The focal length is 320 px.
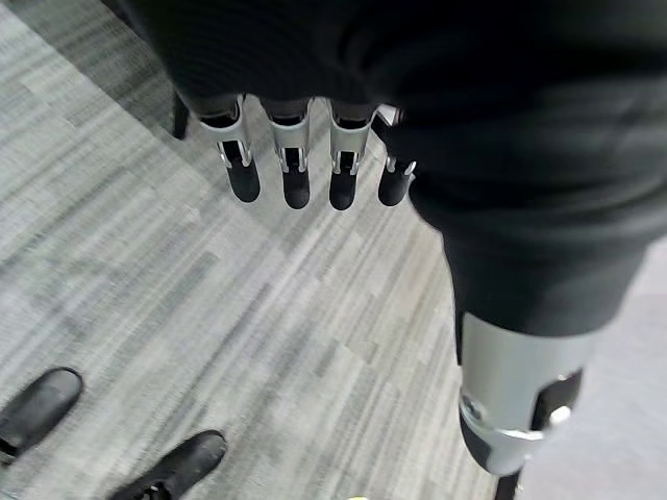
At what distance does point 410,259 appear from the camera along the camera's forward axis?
2.849 feet

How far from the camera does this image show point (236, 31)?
60 mm

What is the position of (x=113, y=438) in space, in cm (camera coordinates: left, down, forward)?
(33.4, 24.8, 47.8)

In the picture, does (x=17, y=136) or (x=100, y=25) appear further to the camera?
(x=100, y=25)

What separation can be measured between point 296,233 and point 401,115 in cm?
65.6

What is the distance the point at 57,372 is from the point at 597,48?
2.072 feet

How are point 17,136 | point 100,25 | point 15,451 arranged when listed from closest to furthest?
1. point 15,451
2. point 17,136
3. point 100,25

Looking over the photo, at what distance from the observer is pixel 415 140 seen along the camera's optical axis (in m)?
0.058

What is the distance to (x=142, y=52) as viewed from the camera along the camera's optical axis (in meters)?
0.620

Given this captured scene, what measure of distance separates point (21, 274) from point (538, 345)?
2.103 ft

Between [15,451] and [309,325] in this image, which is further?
[309,325]

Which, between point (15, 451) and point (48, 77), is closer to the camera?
point (15, 451)

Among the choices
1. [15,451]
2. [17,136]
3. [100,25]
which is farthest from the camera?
[100,25]

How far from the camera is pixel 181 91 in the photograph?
3.39 inches

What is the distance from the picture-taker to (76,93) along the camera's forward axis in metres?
0.553

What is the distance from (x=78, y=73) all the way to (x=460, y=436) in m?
1.103

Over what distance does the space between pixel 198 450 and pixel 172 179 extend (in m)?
0.468

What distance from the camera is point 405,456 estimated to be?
0.728 meters

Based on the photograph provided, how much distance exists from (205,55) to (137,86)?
0.704 m

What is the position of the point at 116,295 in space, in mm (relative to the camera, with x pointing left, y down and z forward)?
(357, 42, 519)

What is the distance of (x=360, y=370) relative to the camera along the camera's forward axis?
0.714 m

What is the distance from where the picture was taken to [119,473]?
1.550 feet

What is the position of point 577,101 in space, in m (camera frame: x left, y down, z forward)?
(-0.031, -0.022, 0.043)
